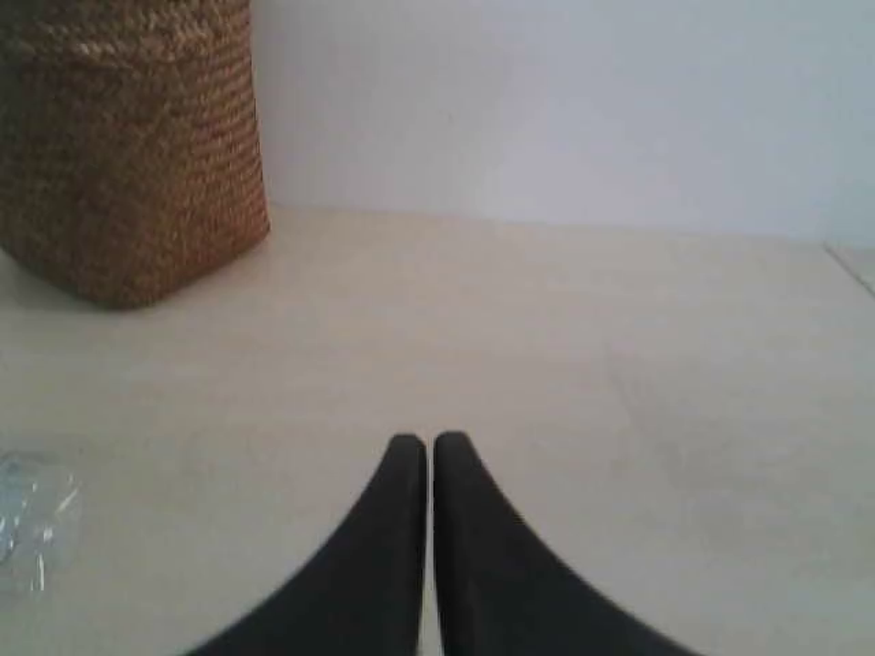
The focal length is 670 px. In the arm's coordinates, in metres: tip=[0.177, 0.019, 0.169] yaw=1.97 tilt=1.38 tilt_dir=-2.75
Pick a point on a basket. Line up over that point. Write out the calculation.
Basket: pixel (130, 152)
Where the gripper would land: below the picture
Error right in the picture ≈ -0.194 m
Error up in the picture ≈ 0.348 m
Picture right, in the arm's axes = (cos(yaw), sin(yaw)) = (cos(1.97), sin(1.97)) = (-0.389, 0.921)
Picture up, in the arm's axes = (-sin(yaw), cos(yaw)) = (-0.921, -0.389)
Move = error right × picture right + error up × picture up = -0.194 × (-0.389, 0.921) + 0.348 × (-0.921, -0.389) = (-0.245, -0.314) m
Goal = tip + move = (0.177, 0.019) + (-0.245, -0.314) = (-0.068, -0.295) m
Length of the move = √((-0.245)² + (-0.314)²) = 0.398 m
Already lined up (within 0.02 m)? 0.398 ≥ 0.02, so no
